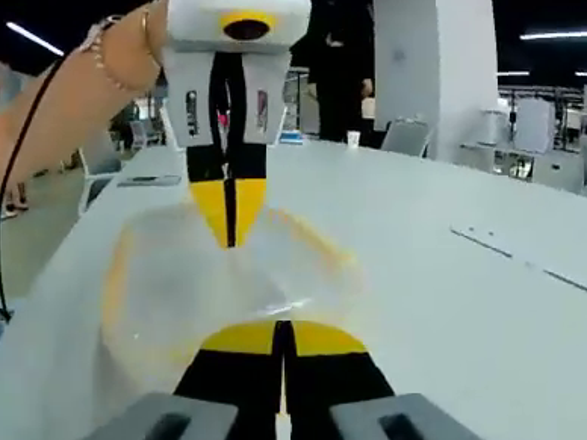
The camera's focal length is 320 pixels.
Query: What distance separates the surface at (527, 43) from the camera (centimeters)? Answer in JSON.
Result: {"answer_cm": 359.8}
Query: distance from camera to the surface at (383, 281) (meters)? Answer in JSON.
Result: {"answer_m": 0.327}
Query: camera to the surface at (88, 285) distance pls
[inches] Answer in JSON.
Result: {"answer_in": 11.3}
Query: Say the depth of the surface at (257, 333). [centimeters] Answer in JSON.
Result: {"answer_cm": 10.1}
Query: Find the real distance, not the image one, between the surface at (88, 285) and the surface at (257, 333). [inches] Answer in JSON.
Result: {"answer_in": 11.0}
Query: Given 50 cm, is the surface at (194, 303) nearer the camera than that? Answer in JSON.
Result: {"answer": true}
